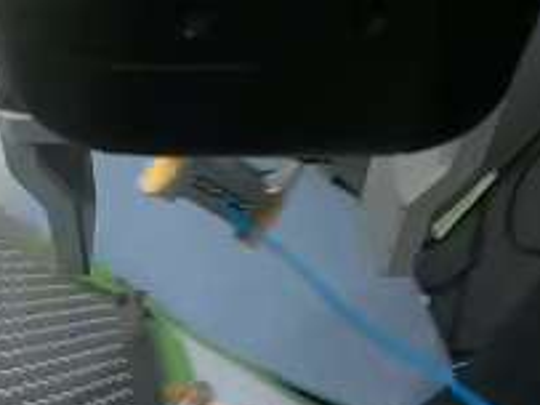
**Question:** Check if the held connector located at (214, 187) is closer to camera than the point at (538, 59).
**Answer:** Yes

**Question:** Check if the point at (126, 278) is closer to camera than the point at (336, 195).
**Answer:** Yes

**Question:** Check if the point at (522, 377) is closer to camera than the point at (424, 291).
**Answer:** Yes

